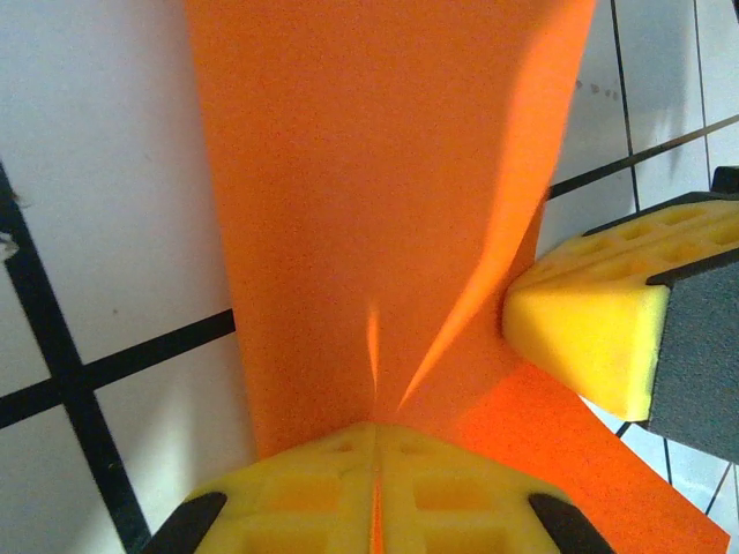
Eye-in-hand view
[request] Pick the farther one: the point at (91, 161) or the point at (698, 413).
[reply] The point at (698, 413) is the more distant one.
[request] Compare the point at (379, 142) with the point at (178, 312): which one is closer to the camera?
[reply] That would be the point at (178, 312).
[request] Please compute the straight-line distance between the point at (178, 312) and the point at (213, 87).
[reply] It's about 1.5in.
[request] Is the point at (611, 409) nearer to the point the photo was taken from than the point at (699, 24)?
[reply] yes
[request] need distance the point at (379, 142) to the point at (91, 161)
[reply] About 2.1in apart.
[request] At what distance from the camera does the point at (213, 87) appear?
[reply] It's roughly 2.9in from the lens.
